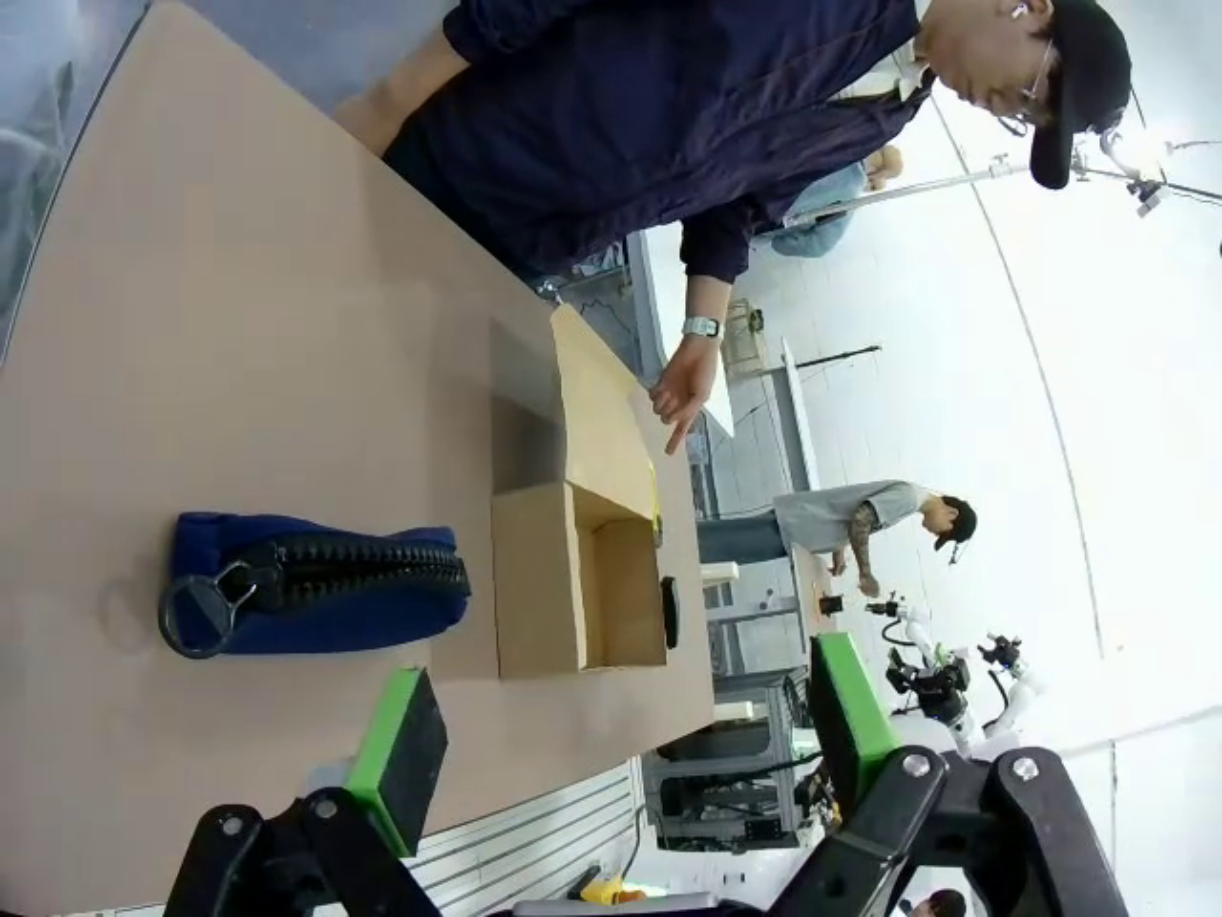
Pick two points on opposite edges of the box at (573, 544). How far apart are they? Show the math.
Actual size ~ 36.3 cm
Edges: (556, 313), (583, 671)
Size in pixels = sqrt((583 - 556)**2 + (671 - 313)**2) = 359 px
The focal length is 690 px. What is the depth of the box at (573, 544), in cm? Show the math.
Depth = focal length * actual size / size in pixels = 690 * 36.3 / 359 = 69.8 cm
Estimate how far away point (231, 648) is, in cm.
35.9
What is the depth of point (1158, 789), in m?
2.859
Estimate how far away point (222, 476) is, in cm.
38.8
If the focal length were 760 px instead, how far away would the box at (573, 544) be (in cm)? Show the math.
Depth = focal length * actual size / size in pixels = 760 * 36.3 / 359 = 76.8 cm
